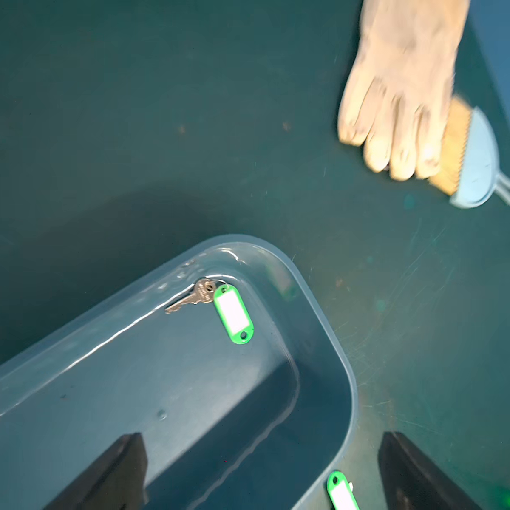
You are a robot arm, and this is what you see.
To reach the green tag at (x=229, y=303), the beige glove at (x=393, y=112) would have to move horizontally in the image, toward the left.
Sliding the green tag at (x=229, y=303) over to the beige glove at (x=393, y=112) would move it in the image in this vertical direction: up.
